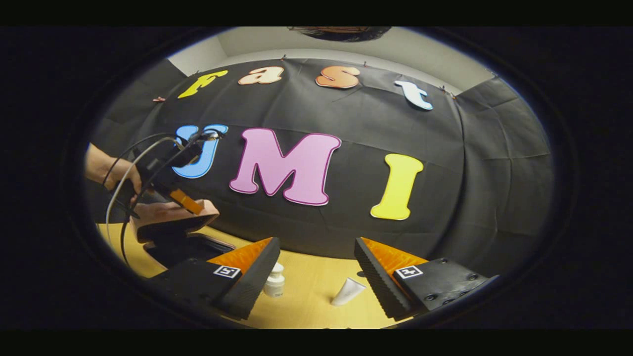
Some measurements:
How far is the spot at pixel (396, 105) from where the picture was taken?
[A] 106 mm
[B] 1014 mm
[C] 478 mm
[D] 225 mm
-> [C]
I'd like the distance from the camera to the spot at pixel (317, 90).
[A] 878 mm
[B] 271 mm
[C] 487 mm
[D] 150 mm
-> [C]
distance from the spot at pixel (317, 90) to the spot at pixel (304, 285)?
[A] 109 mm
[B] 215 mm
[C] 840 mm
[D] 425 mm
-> [C]
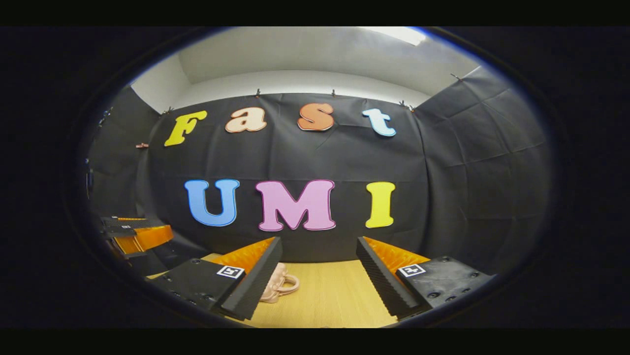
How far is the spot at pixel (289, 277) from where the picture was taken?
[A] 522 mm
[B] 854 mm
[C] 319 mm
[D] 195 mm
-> [A]
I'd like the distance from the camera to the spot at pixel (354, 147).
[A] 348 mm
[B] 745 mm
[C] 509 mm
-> [B]
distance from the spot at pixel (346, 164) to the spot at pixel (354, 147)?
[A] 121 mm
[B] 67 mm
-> [A]
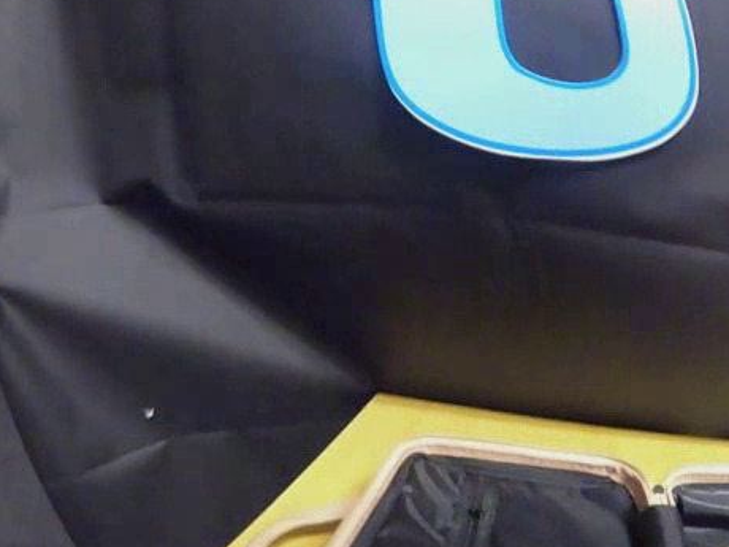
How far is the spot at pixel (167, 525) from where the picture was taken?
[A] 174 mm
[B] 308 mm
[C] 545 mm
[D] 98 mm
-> [C]
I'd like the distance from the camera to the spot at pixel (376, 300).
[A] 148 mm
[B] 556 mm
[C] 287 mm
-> [B]
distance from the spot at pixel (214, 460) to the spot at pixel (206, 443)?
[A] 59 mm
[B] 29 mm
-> [B]
